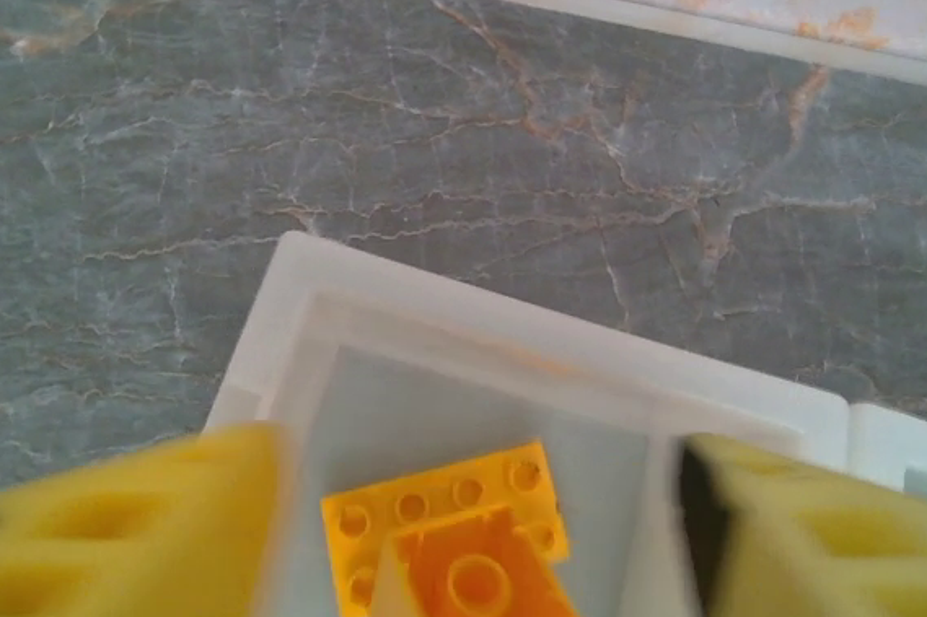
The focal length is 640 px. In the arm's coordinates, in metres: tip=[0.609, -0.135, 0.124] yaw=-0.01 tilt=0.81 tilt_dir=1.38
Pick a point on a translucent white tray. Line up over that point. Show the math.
Translucent white tray: at (369, 378)
Spot straight below the gripper: (417, 463)
Offset right in the image ≈ -0.014 m
Offset up in the image ≈ 0.024 m
Image right, in the arm's axes = (cos(yaw), sin(yaw)) = (cos(-0.01), sin(-0.01)) = (1.000, -0.010)
Image up, in the arm's axes = (-sin(yaw), cos(yaw)) = (0.010, 1.000)
Move = offset right × image right + offset up × image up = -0.014 × (1.000, -0.010) + 0.024 × (0.010, 1.000) = (-0.014, 0.024) m
Goal = tip + move = (0.609, -0.135) + (-0.014, 0.024) = (0.595, -0.111) m
Length of the move = √((-0.014)² + 0.024²) = 0.028 m
Already lined up (within 0.02 m)? 0.028 ≥ 0.02, so no
